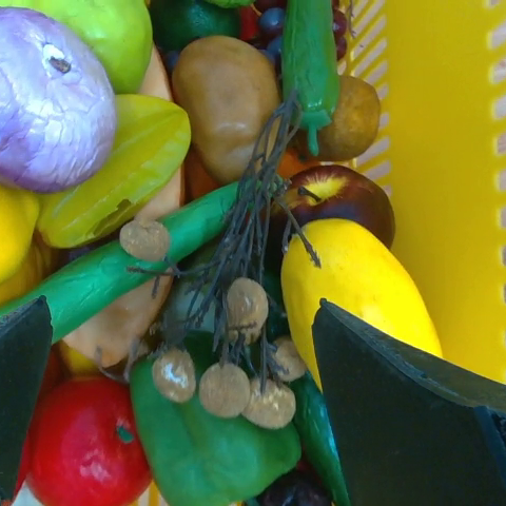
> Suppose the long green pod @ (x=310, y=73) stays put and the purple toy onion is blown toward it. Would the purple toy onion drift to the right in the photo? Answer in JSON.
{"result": "yes"}
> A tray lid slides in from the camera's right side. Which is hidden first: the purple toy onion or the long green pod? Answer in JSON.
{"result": "the long green pod"}
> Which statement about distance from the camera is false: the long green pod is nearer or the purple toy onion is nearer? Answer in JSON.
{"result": "the long green pod is nearer"}
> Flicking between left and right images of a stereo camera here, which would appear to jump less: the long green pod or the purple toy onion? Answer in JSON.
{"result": "the long green pod"}
